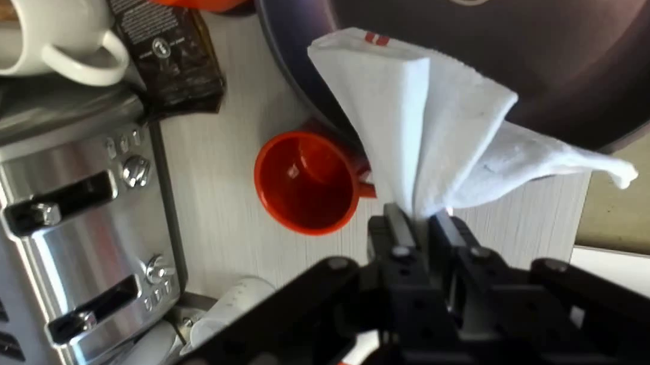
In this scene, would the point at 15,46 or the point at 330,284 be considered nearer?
the point at 330,284

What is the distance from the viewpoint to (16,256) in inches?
14.35

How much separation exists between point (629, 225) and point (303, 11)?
1.32 meters

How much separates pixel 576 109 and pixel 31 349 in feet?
1.68

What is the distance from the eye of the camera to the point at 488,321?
0.354 feet

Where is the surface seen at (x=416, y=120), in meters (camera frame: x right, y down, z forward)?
(0.032, -0.022, 0.153)

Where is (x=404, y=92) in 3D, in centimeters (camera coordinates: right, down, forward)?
(2.7, -3.1, 15.0)

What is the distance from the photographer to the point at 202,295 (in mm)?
573

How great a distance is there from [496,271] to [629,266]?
135.5 cm

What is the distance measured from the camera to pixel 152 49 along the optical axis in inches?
16.36

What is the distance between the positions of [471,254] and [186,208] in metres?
0.44

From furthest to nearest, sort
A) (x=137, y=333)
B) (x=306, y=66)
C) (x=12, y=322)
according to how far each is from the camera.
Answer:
(x=137, y=333) > (x=12, y=322) > (x=306, y=66)

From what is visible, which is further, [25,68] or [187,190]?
[187,190]

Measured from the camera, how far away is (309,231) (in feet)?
1.24

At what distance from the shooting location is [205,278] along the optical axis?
0.56 meters

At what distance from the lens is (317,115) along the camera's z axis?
0.35 meters

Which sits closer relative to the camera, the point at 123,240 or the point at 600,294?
the point at 600,294

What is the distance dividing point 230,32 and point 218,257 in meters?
0.27

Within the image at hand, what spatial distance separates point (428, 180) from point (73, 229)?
353 mm

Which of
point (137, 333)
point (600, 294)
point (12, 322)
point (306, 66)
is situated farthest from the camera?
point (137, 333)

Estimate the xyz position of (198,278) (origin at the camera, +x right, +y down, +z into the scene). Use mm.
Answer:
(-161, 123, 562)

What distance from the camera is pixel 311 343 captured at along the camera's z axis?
0.356ft

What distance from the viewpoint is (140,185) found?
44.3 cm
